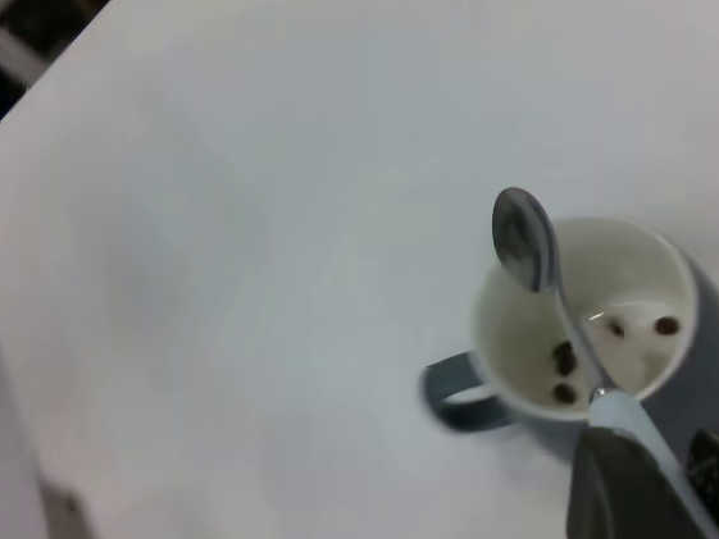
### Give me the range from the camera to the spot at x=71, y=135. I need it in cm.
65.9 cm, roughly.

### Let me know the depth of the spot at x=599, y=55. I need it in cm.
The camera is 40.6 cm from the spot at x=599, y=55.

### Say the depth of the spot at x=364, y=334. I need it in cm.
Close to 41.5 cm.

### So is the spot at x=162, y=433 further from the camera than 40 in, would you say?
Nope

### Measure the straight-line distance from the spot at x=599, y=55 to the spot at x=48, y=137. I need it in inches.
It's about 18.8 in.

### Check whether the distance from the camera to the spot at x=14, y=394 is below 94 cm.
Yep

